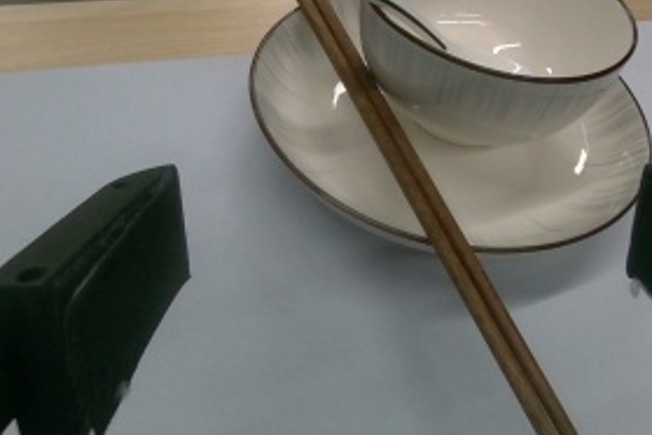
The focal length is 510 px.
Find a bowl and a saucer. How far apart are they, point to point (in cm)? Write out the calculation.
Bowl: pixel (533, 24), depth ≈ 23.9 cm
Saucer: pixel (533, 195), depth ≈ 22.1 cm
Gap in the image plane ≈ 7.9 cm
Depth gap = 23.9 - 22.1 = 1.8 cm
Straight-line distance = √(gap in the image plane² + depth gap²) = √(7.9² + 1.8²) = 8.1 cm
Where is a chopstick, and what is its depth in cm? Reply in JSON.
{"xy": [445, 235], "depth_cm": 16.6}
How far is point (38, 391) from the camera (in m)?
0.062
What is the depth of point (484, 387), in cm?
17.0
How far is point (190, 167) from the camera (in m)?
0.219
